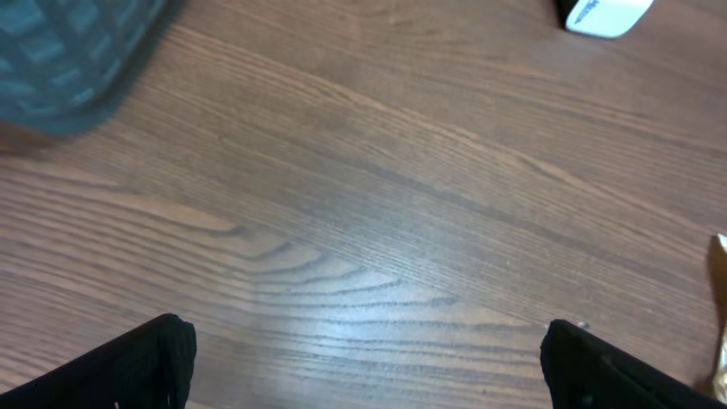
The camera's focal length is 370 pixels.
> In this picture, how far from the camera is the point at <507, 383>?
11.3 inches
> In this picture, how far from the camera is the point at <565, 120>?
15.8 inches
> In this picture, how far from the camera is the point at <41, 193>?
10.4 inches
> In this picture, how far from the camera is the point at <495, 50>?
16.5 inches
> In this picture, how far from the camera is the point at <608, 181>?
15.1 inches
> In this picture, how far from the camera is the point at <518, 16>?
17.7 inches
> Taking depth into account, what's the distance between the point at <157, 118> and the point at <41, 193>?
3.8 inches
> Checking: how far is the point at <608, 181> from the point at <495, 50>?
7.4 inches
